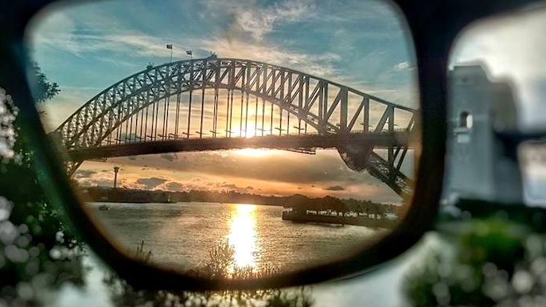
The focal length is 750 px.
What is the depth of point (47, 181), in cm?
11.1
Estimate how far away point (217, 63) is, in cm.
10.7
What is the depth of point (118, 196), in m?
0.108
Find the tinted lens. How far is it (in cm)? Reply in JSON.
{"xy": [235, 123], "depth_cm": 10.5}
